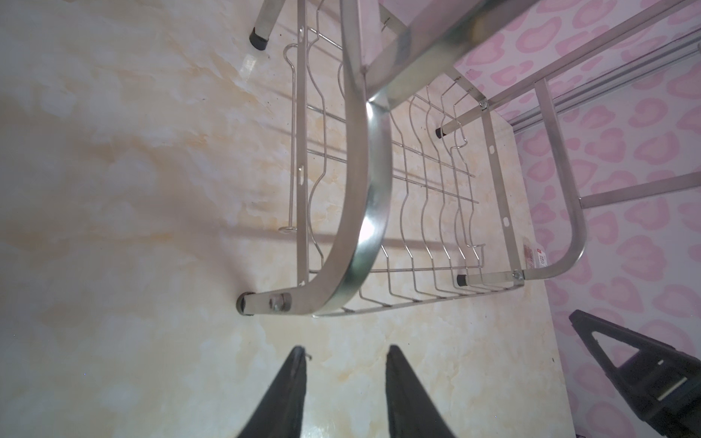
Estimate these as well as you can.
- Say which is nearer to the lens: pixel 246,38 or pixel 596,257.
- pixel 246,38
